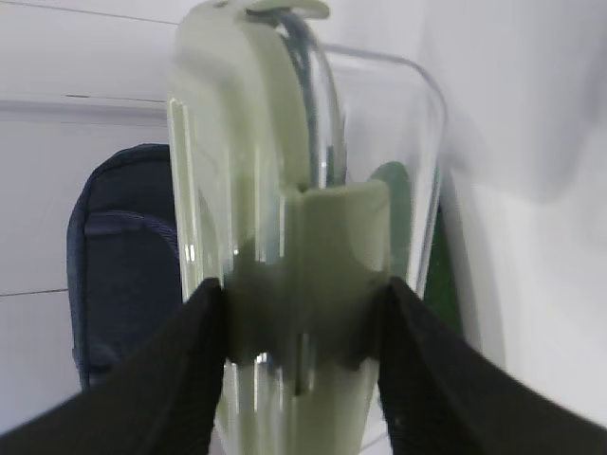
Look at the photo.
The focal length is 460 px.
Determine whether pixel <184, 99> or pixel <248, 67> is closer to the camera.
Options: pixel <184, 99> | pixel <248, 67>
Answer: pixel <248, 67>
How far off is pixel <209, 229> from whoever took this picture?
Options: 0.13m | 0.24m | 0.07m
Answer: 0.13m
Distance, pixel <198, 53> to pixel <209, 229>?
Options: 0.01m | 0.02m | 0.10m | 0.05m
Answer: 0.05m
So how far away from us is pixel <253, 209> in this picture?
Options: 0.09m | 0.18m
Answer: 0.09m
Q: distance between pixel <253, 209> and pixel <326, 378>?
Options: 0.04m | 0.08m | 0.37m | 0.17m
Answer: 0.04m
